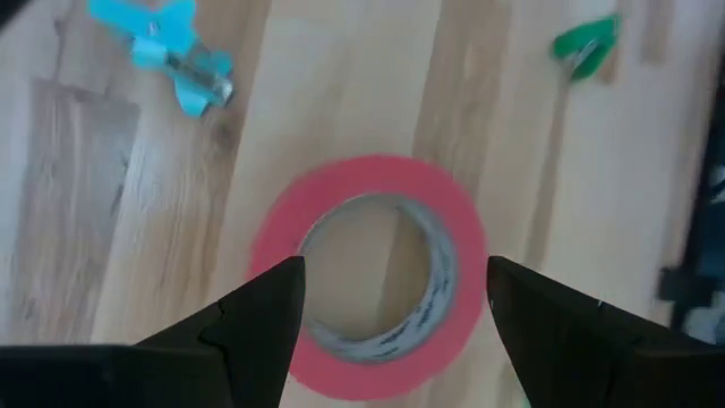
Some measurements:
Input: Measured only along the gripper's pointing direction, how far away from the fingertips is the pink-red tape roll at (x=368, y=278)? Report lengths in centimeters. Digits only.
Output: 7.5
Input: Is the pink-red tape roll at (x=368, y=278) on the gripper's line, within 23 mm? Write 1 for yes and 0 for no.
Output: 0
